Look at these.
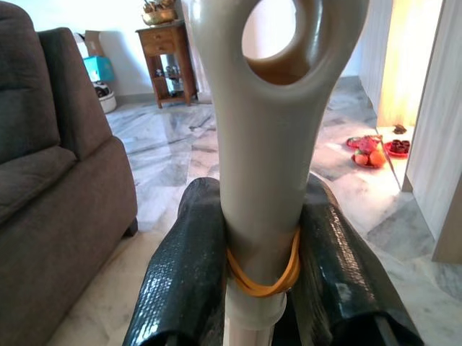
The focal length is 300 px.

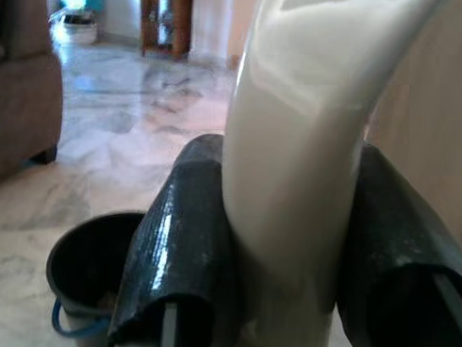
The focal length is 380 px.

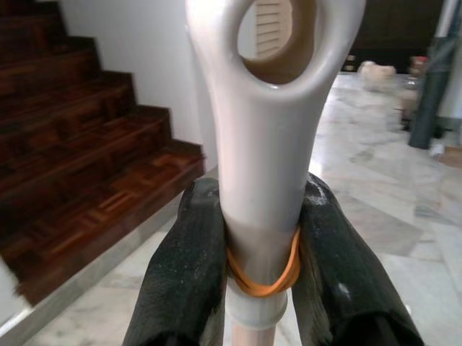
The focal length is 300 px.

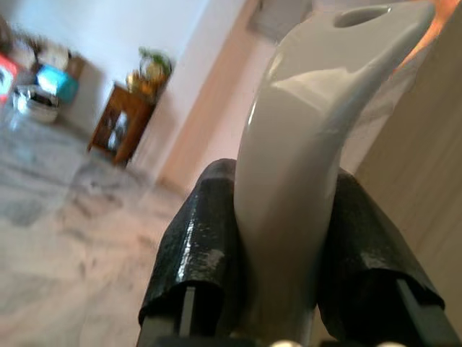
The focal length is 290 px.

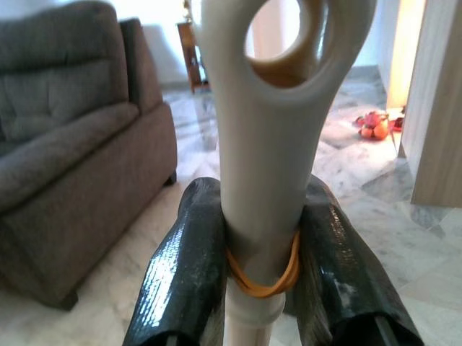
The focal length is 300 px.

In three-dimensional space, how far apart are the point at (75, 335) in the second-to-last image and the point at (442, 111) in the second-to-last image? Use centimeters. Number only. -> 134.4
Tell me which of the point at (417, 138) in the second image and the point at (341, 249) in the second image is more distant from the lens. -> point at (417, 138) in the second image
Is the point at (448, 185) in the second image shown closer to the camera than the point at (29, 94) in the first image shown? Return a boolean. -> false
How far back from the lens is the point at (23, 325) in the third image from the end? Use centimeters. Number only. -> 87.4
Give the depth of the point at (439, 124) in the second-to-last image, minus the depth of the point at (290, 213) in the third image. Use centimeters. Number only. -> 72.7
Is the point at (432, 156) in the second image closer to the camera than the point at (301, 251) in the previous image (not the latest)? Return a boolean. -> false
